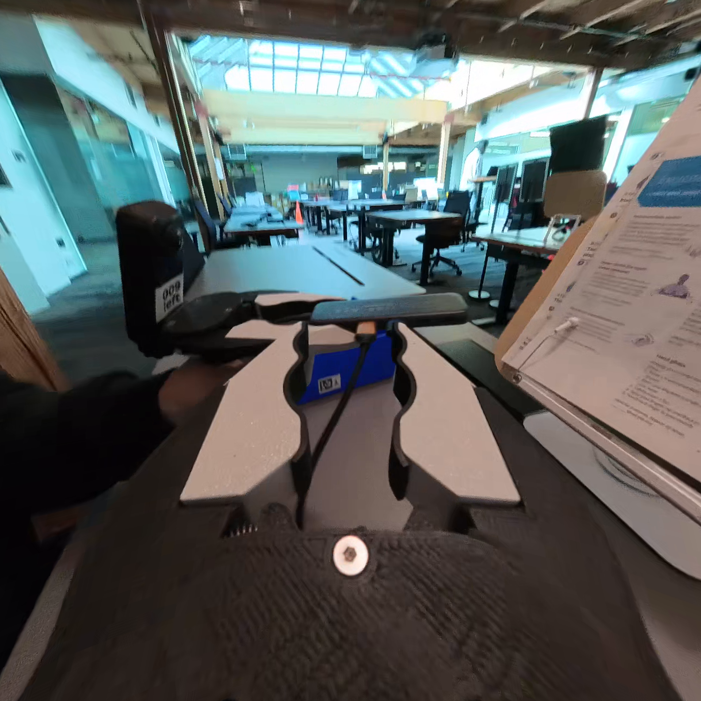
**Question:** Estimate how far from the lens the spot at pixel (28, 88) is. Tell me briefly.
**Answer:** The spot at pixel (28, 88) sits about 143.6 in away.

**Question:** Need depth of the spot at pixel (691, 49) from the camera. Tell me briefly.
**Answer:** It's 184.0 in away.

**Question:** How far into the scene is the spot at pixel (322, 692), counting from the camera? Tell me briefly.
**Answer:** Close to 1.5 in.

